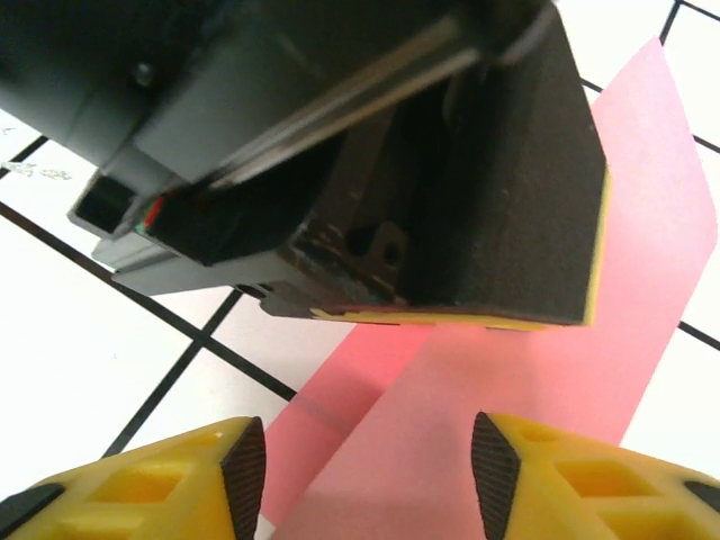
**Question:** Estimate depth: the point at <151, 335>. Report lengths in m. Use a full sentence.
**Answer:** The z-distance from the camera to the point at <151, 335> is 0.146 m.

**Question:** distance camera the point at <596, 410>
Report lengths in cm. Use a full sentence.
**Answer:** The distance between the lens and the point at <596, 410> is 14.7 cm.

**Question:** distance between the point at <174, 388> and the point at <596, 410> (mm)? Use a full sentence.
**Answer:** Between the point at <174, 388> and the point at <596, 410>, the distance is 138 mm.

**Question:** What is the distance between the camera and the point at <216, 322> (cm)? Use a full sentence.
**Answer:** The estimated depth of the point at <216, 322> from the camera is 15.1 cm.

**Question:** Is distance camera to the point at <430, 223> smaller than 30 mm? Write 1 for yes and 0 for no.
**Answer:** 0

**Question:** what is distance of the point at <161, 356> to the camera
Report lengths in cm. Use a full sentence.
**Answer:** The distance between the lens and the point at <161, 356> is 14.4 cm.

